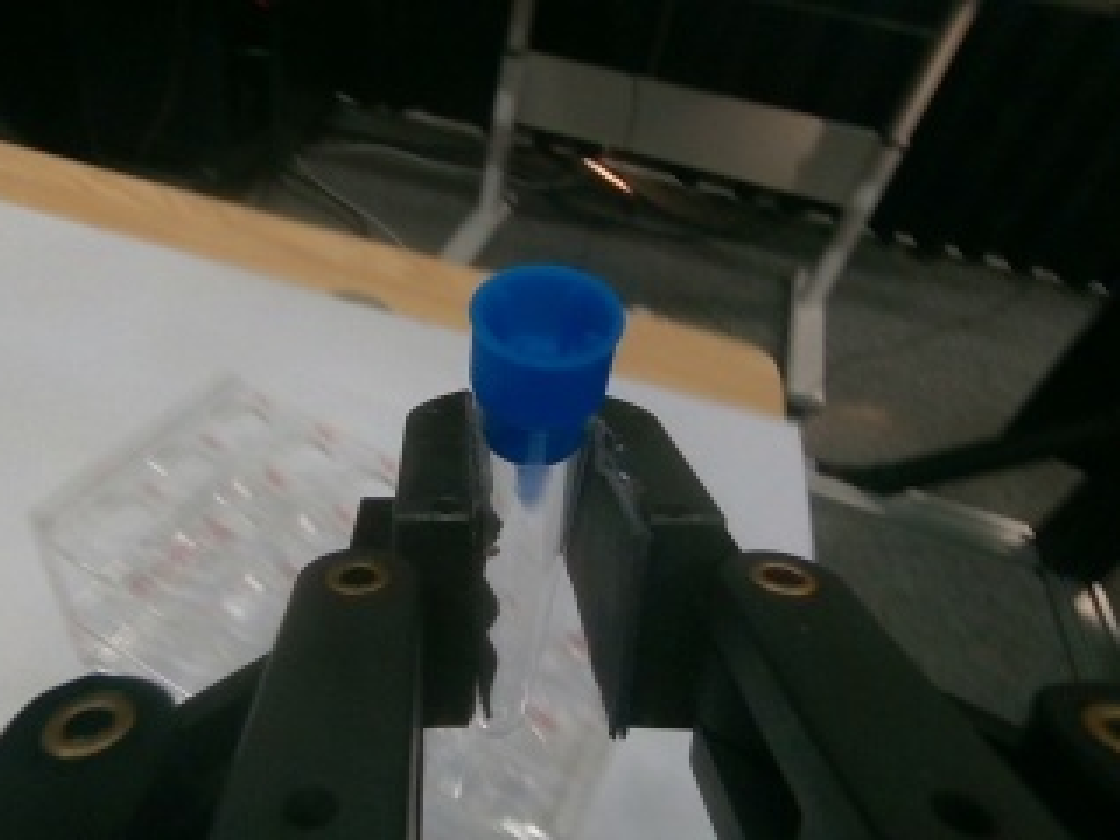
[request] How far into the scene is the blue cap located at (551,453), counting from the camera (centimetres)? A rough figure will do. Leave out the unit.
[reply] 8
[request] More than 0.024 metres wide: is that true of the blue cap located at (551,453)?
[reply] no
